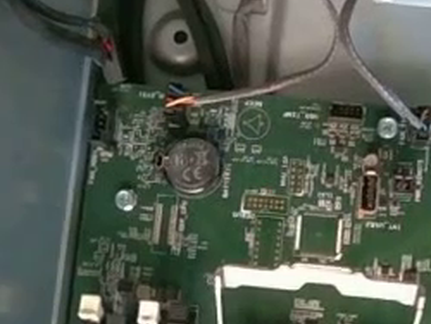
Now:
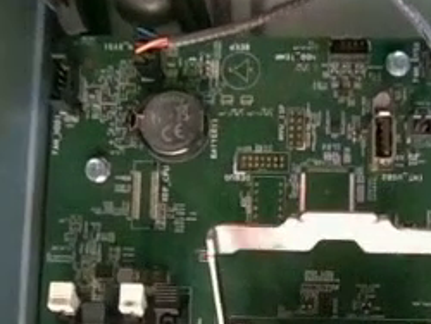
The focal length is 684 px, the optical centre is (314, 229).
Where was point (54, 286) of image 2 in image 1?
[84, 299]
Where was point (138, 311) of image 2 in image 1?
out of view
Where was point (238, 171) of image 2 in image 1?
[245, 210]
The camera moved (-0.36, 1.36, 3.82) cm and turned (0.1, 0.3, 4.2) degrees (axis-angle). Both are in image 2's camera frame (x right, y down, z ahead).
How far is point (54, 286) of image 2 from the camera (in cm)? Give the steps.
In image 1: (84, 299)
Lens distortion: small
Without the rotation = (84, 299) rotated by (-0.1, -0.3, -4.2) degrees = (86, 317)
Disparity in x = 86 - 54 = 32 px
Pixels from centre = 86 - 314 = -228 px
Depth = (focal length * move right - pixels from centre * move ahead) / disparity = (684 * (-0.36) - (-228) * 3.82) / 32 = (-246.24 - (-870.96)) / 32 = 624.72 / 32 = 19.5 cm
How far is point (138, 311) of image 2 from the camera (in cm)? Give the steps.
In image 1: out of view, so can't triangulate
Estimated depth: about 19.6 cm
